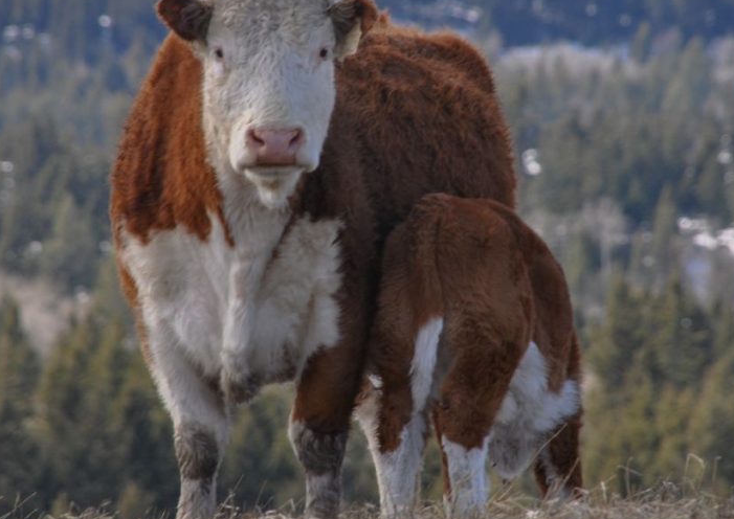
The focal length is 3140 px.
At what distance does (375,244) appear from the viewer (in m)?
19.3

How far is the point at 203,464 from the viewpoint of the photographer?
19.1 metres

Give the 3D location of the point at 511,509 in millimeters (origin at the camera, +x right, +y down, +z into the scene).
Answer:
(775, 1339, 16861)

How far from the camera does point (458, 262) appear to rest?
18735mm

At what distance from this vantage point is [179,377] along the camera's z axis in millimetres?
19014

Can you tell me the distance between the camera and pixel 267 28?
18345mm

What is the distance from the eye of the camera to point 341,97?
20754mm

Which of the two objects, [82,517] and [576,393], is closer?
[82,517]

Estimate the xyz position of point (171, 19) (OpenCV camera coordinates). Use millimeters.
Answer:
(-1166, -1430, 18689)

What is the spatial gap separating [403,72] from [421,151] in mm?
1491

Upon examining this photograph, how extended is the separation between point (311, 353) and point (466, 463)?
1145mm

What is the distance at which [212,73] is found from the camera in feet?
60.5

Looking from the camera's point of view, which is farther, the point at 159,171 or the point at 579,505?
the point at 159,171

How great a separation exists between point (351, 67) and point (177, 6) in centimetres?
353

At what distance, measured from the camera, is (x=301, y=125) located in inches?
689

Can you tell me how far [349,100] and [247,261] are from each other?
286 centimetres

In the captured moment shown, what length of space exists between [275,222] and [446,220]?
4.27ft

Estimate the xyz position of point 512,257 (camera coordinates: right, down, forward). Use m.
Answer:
(0.89, -0.01, 19.28)

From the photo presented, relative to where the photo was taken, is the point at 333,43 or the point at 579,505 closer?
the point at 579,505

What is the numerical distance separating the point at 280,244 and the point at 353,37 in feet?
5.31

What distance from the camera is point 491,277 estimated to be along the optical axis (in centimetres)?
1881
